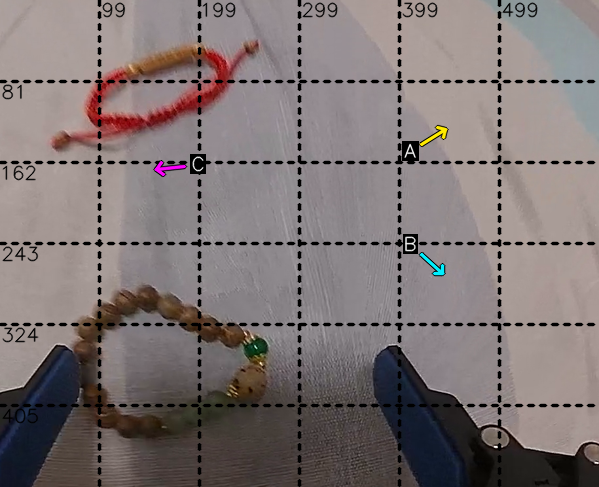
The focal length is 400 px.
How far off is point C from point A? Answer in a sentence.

The distance of point A from point C is about 142 mm.

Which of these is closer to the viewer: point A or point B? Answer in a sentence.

Between point A and point B, the lens is nearest to point B.

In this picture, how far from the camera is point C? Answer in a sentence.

Measured from the camera, point C is 157 mm away.

